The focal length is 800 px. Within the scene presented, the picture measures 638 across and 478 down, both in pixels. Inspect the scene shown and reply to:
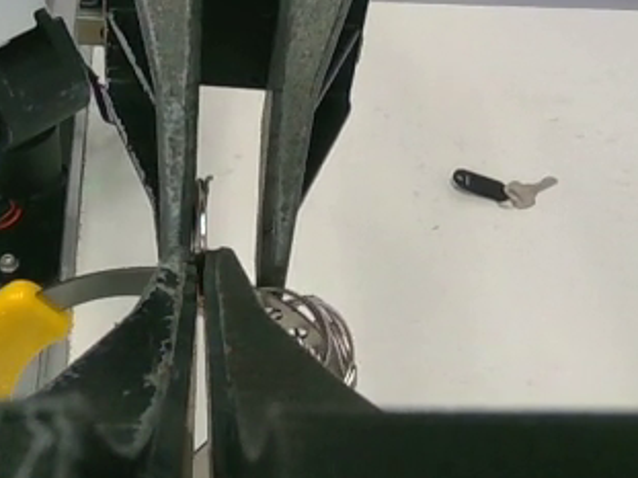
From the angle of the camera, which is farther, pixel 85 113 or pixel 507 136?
pixel 507 136

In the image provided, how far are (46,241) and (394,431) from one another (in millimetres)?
558

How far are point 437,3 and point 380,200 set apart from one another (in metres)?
0.352

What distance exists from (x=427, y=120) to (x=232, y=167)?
0.183m

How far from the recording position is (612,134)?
0.737 meters

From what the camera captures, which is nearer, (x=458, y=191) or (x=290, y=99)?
(x=290, y=99)

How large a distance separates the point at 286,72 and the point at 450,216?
492mm

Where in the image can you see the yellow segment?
(7,337)

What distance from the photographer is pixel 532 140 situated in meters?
0.713

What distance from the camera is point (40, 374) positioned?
19.71 inches

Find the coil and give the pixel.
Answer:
(310,329)

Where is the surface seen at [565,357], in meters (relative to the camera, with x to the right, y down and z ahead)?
(0.166, 0.080, 0.581)

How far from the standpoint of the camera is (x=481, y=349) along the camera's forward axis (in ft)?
1.880

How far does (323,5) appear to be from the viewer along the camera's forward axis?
16.4cm

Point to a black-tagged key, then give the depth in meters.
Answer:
(485,187), 0.659 meters

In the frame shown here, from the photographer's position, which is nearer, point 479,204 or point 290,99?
point 290,99

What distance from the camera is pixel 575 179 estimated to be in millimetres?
691

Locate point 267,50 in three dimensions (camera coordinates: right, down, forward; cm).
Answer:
(-1.4, -5.1, 21.2)

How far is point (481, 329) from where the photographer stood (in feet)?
1.911

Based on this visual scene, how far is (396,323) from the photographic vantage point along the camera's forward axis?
22.57 inches
